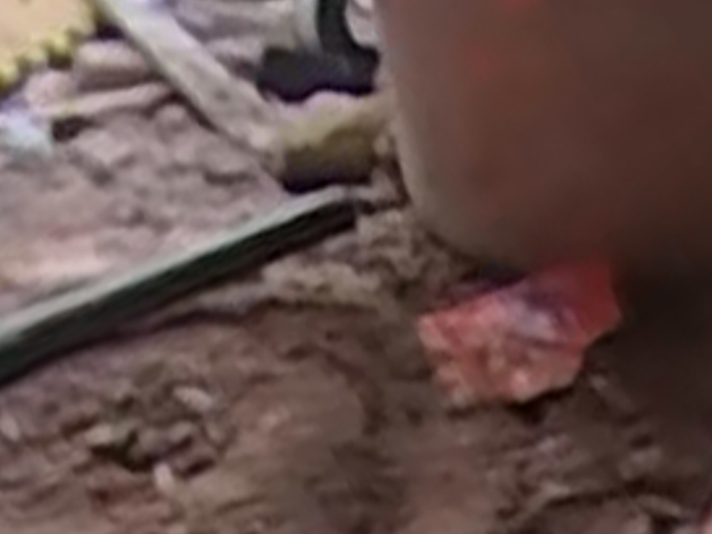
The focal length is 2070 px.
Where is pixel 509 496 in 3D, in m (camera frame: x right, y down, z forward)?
(0.057, 0.086, 0.777)

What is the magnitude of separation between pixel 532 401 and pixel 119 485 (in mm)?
165

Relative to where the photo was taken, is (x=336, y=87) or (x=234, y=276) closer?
(x=234, y=276)

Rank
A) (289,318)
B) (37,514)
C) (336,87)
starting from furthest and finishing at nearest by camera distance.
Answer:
(336,87) > (289,318) > (37,514)

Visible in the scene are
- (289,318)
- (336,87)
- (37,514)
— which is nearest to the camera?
(37,514)

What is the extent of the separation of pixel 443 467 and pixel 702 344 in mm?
121

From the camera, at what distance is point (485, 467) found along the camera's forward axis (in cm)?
79.3

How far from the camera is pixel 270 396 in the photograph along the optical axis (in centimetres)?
81.1

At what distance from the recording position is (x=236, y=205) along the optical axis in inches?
40.99

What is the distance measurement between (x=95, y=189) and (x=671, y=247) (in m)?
0.35

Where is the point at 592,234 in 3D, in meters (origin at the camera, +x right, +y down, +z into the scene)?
(0.098, -0.013, 0.848)

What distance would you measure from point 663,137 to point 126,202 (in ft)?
1.14

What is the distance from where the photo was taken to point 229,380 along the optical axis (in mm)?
817

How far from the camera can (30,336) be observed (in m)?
0.84

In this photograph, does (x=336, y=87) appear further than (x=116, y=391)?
Yes

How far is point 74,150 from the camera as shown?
114.1cm

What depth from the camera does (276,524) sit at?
756 mm

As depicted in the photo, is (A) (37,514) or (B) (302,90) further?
(B) (302,90)

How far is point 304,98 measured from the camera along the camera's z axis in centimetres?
117.0

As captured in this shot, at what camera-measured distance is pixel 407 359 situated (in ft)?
2.80

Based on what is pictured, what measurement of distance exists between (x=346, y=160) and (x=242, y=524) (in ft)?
1.01

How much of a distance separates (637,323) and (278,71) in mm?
429

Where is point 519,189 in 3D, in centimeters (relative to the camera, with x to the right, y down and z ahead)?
(6.6, -3.1, 83.8)
